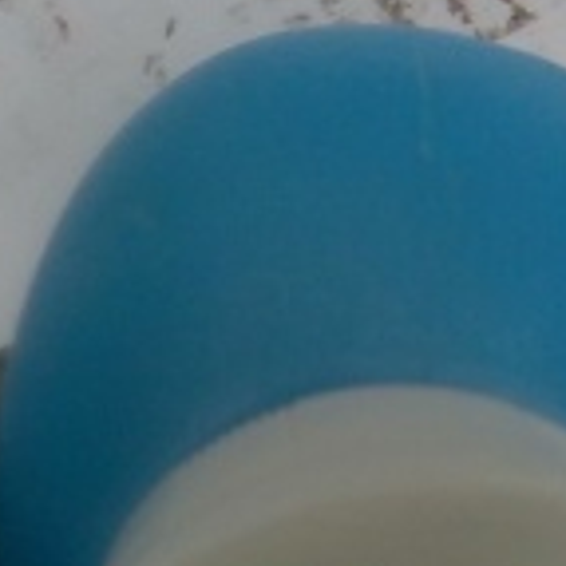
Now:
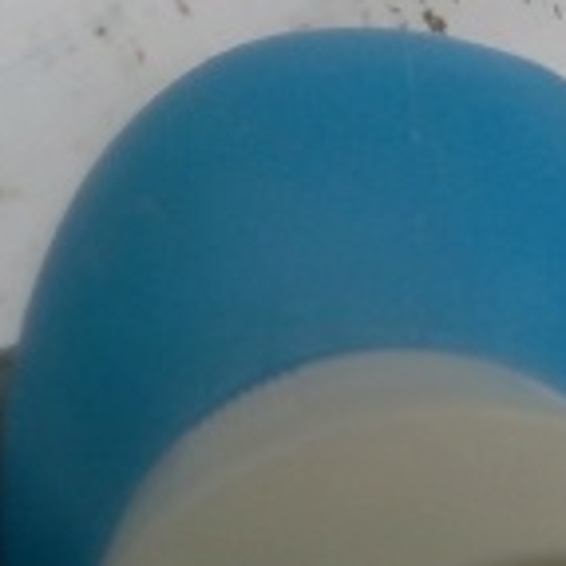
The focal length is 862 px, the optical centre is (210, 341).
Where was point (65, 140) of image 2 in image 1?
out of view
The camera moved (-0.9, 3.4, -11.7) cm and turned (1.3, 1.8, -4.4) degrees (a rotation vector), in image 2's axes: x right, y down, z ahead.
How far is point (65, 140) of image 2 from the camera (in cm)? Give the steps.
Same point in image 1: out of view, so can't triangulate
Depth: about 33.3 cm
